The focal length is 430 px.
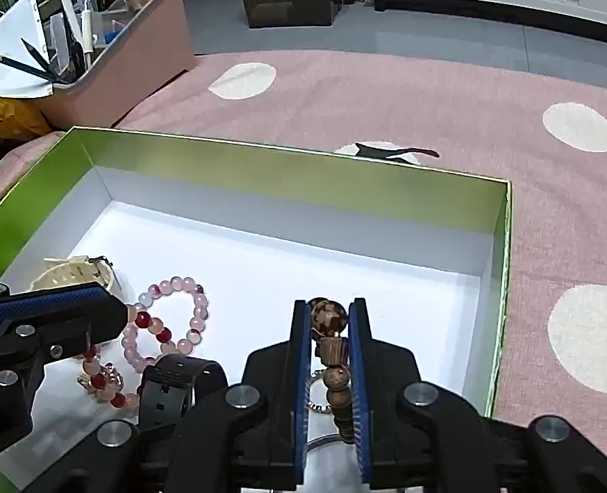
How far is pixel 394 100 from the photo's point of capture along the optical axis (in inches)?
13.74

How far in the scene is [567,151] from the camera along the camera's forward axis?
0.282 m

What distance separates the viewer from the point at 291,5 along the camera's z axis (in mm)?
1485

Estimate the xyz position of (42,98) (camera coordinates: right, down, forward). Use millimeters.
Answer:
(-263, -139, 349)

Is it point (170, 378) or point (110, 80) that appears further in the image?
point (110, 80)

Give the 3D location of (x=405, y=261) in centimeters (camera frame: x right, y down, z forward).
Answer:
(5.7, 0.9, 23.4)

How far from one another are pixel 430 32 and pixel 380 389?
1.600 metres

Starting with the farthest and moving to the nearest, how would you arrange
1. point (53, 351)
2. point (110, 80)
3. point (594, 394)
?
point (110, 80), point (594, 394), point (53, 351)

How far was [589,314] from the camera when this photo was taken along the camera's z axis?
0.649 feet

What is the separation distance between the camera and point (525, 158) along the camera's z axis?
0.282m

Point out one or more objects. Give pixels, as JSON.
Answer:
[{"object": "brown bead bracelet", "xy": [328, 317]}]

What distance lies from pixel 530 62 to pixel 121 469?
151.7cm

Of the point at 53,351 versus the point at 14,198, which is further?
the point at 14,198

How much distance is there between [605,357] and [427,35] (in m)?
1.476

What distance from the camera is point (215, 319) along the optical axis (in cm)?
23.3

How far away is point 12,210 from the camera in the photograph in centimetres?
22.4

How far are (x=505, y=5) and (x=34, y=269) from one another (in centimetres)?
173.4

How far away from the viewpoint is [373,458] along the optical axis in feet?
0.210
